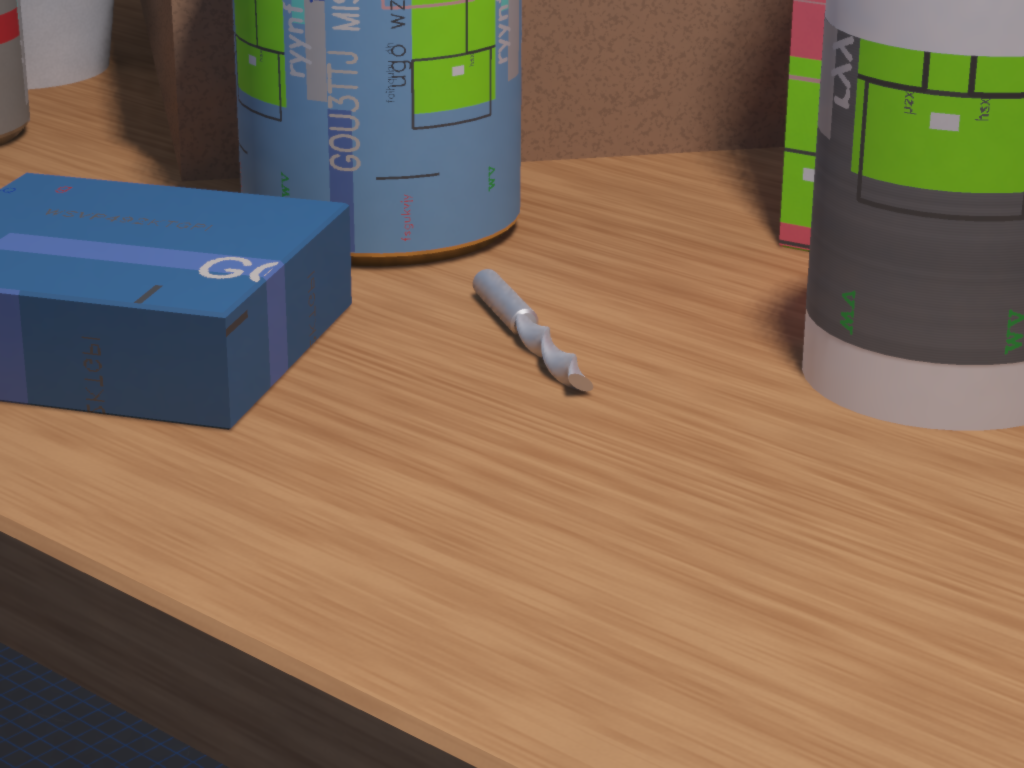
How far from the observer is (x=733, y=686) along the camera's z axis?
0.357m

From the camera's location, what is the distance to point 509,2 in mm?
535

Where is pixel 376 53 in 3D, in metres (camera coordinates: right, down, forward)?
(-0.033, -0.080, 0.518)

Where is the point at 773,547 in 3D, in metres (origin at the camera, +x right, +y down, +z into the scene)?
(0.049, 0.031, 0.403)

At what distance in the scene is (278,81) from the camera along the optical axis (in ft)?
1.735

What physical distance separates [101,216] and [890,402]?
0.608 ft

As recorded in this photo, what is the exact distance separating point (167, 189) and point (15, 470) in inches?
4.18

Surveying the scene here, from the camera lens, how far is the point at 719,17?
2.039 ft

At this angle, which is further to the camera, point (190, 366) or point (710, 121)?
point (710, 121)

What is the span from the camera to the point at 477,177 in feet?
1.775

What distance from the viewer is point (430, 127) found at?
52.8cm

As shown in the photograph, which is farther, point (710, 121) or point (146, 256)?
point (710, 121)

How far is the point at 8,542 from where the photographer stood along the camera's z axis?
411 mm

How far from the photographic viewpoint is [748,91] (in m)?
0.632

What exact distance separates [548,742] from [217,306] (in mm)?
142

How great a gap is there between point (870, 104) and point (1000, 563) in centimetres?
10.0

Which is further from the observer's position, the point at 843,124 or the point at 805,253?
the point at 805,253
